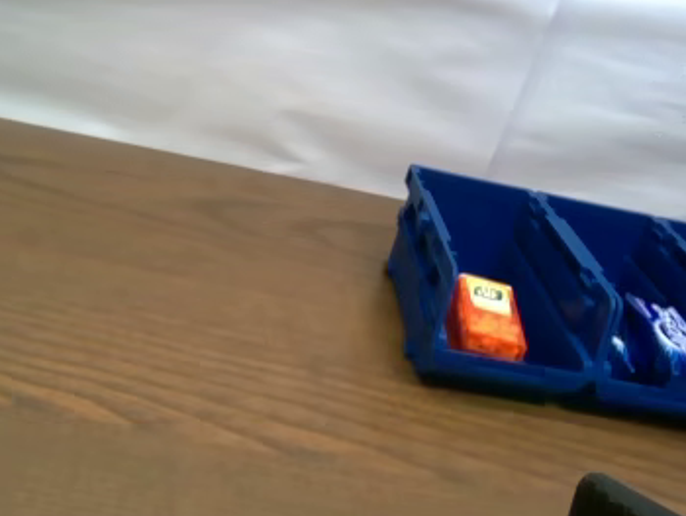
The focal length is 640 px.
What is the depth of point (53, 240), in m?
0.449
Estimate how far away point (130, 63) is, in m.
0.575
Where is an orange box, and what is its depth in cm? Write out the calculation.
Pixel: (483, 322)
Opposite edges: (449, 308), (520, 324)
Size in the image = √((520 − 449)² + (324 − 308)²) = 73 px
Real size ≈ 4.3 cm
Distance = focal length × real size / size in the image = 640 × 4.3 / 73 = 37.7 cm
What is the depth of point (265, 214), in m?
0.543
